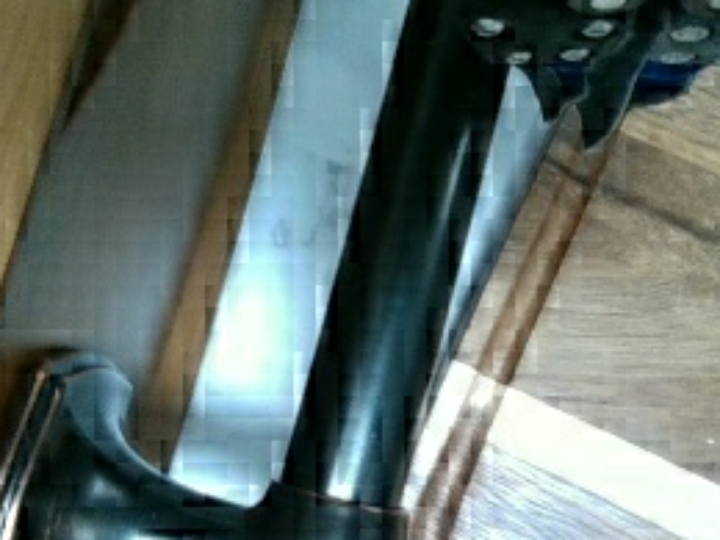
**Question:** Using depth, how far is the spot at pixel (544,134) from the spot at pixel (231,380)?
**Answer:** Around 10.4 centimeters.

**Question:** Range to the spot at pixel (602,419)?
**Answer:** Around 21.6 centimeters.

**Question:** How far from the camera would you say the spot at pixel (358,67) is?
**Answer:** Around 22.7 centimeters.

**Question:** Please report the distance between the lens and the spot at pixel (505,297).
**Answer:** Around 22.1 centimeters.

